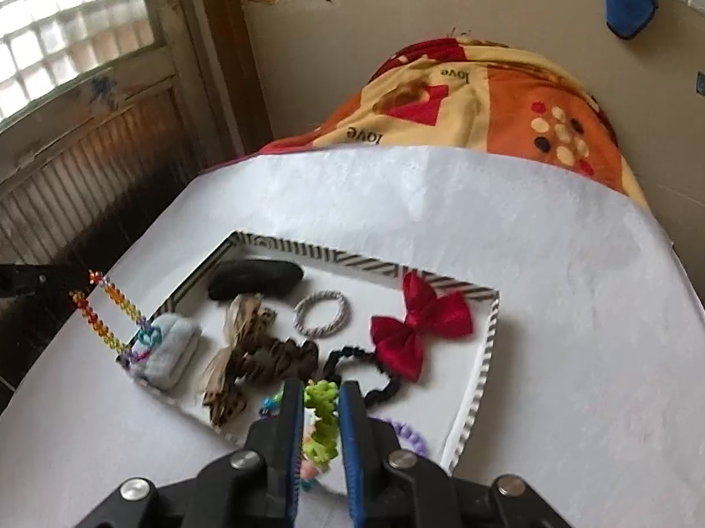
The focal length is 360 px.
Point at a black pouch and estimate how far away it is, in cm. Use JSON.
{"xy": [255, 277], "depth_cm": 38.3}
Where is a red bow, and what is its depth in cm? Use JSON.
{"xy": [419, 323], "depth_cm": 32.1}
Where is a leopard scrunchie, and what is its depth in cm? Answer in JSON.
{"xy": [268, 359], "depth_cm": 32.6}
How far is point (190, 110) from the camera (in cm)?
67.0
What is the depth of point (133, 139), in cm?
57.0
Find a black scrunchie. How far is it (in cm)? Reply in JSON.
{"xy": [361, 362], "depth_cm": 32.5}
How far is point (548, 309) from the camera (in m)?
0.325
